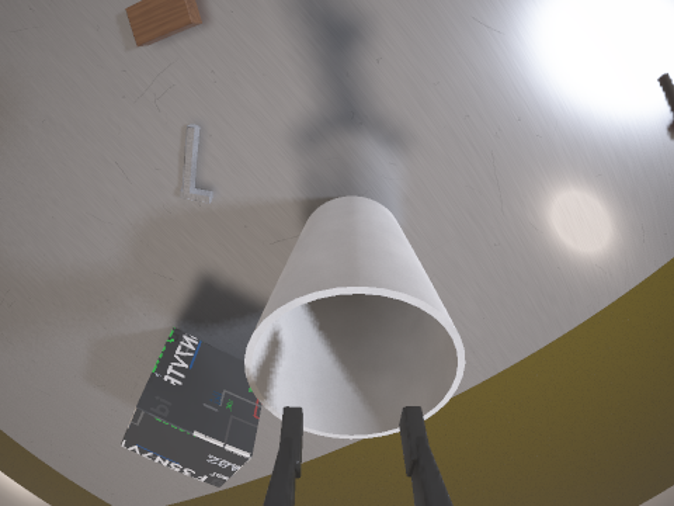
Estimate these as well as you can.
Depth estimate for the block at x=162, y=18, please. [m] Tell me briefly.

Estimated at 0.173 meters.

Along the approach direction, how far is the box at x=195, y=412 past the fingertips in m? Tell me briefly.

0.075 meters.

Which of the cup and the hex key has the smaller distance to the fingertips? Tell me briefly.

My pick is the cup.

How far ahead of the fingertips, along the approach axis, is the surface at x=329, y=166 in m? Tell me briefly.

About 0.134 meters along the axis.

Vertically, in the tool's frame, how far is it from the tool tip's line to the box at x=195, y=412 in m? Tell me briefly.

0.098 meters down in the tool frame.

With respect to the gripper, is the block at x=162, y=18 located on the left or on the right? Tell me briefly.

Left for the block at x=162, y=18.

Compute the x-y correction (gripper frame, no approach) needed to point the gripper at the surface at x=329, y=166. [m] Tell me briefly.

Go 0.008 meters left and 0.046 meters up.

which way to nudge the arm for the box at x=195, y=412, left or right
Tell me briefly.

Going by the photo, left.

